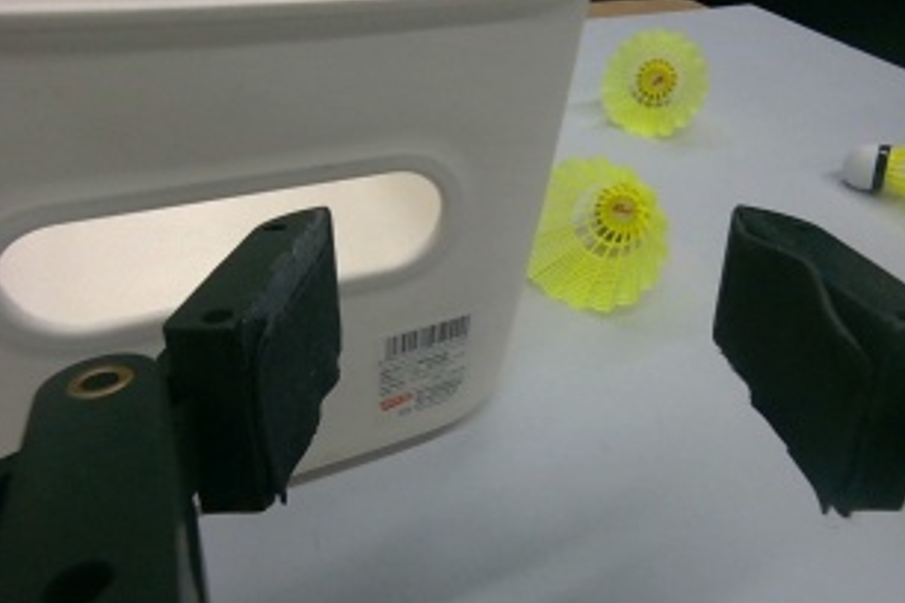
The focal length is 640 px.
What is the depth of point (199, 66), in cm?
10.2
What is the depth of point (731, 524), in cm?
20.6
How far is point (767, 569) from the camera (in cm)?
19.5
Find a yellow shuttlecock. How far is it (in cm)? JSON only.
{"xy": [658, 69], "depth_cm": 41.1}
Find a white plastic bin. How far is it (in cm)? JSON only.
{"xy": [329, 69], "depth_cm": 11.2}
